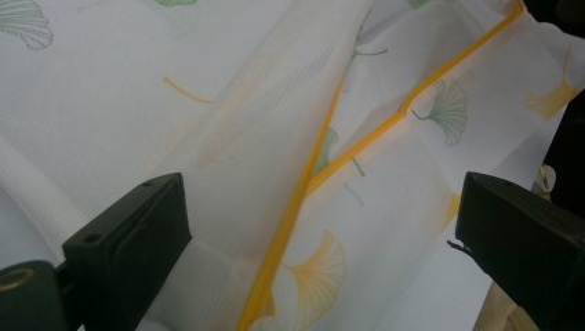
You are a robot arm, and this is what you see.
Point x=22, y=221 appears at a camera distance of 12 cm.
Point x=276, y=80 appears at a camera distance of 19 cm.
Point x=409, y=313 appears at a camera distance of 19 cm.
